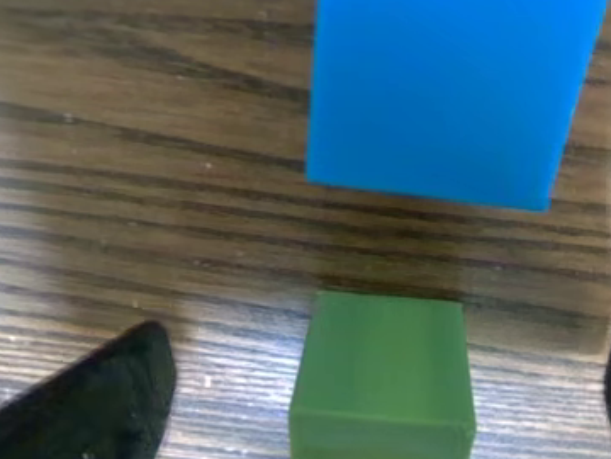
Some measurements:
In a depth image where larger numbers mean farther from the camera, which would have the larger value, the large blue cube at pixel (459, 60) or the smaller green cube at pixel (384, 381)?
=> The smaller green cube.
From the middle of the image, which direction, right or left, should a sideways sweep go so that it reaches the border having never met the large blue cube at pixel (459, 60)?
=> Left.
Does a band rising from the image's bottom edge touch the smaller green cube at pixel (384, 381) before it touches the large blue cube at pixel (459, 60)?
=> Yes.
